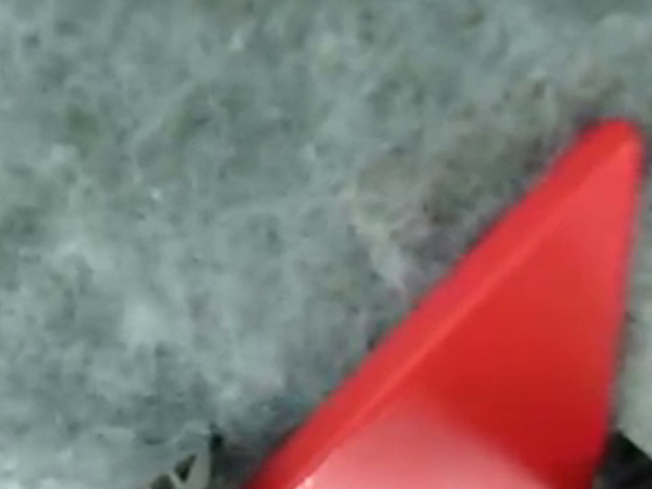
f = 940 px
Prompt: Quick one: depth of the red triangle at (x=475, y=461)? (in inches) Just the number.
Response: 4.0

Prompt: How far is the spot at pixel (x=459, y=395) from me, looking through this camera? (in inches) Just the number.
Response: 3.9

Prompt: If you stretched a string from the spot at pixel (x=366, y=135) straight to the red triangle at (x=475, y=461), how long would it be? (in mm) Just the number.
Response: 37

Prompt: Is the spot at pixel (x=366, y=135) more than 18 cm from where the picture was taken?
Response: No.

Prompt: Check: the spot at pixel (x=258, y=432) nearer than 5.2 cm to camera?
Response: No.

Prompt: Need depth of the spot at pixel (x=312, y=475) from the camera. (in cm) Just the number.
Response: 10.1

